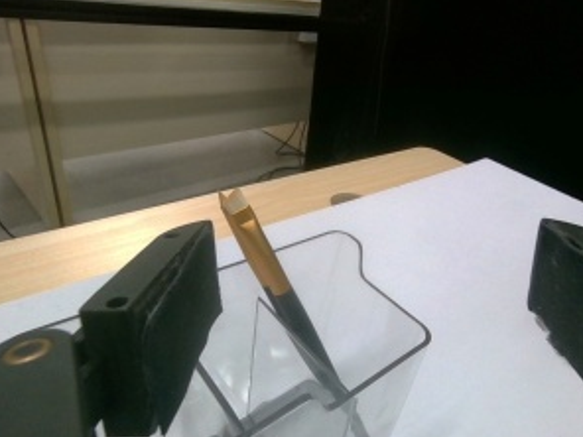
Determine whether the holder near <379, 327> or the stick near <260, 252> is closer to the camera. stick
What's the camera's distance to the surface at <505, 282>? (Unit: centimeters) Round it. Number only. 34
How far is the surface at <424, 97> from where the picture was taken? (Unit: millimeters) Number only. 1458
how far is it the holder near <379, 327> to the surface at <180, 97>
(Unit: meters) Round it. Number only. 1.48
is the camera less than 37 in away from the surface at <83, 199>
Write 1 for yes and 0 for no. 0
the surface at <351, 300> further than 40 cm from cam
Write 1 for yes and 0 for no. 0
